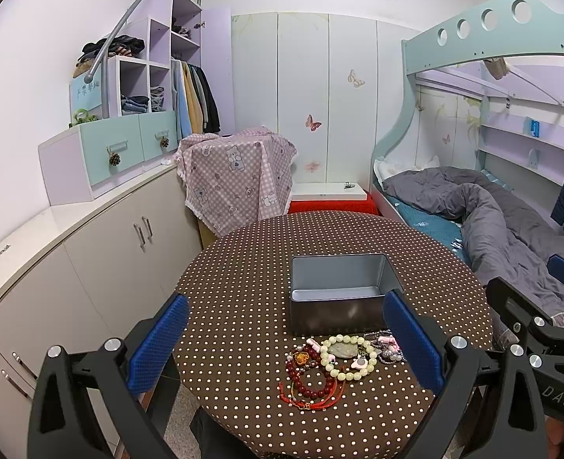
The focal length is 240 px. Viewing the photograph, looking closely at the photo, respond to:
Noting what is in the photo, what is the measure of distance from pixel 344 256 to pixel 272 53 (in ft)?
5.804

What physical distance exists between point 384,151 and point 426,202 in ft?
2.220

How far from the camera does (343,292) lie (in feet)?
1.177

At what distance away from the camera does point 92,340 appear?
1.690 ft

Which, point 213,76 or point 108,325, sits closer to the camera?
point 108,325

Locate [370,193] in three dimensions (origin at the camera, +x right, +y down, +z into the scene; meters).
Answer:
(0.732, -0.297, 1.904)

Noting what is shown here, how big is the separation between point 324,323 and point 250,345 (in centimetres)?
9.8

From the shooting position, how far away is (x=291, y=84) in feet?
5.185

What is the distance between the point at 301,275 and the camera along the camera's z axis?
35.7 cm

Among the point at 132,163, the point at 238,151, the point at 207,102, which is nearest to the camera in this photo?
the point at 132,163

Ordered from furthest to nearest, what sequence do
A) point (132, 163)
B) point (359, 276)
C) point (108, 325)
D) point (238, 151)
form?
point (238, 151) > point (132, 163) > point (108, 325) > point (359, 276)

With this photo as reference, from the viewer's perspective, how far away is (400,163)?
177.9 cm

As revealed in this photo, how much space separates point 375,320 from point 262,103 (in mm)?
1768

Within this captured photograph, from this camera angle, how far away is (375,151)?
1.760 m

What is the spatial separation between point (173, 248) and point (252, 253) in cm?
79.8

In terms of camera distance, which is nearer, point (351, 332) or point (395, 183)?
point (351, 332)

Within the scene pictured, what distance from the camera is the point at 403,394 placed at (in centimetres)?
19.6

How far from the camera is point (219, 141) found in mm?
1272

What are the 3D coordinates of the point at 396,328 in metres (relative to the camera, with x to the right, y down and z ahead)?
(0.050, 0.044, 0.092)

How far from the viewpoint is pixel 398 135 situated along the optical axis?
5.482ft

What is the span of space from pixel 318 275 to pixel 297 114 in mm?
1631

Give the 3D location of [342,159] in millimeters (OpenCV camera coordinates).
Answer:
(483, -552, 1829)

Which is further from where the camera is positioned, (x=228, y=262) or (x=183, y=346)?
(x=228, y=262)
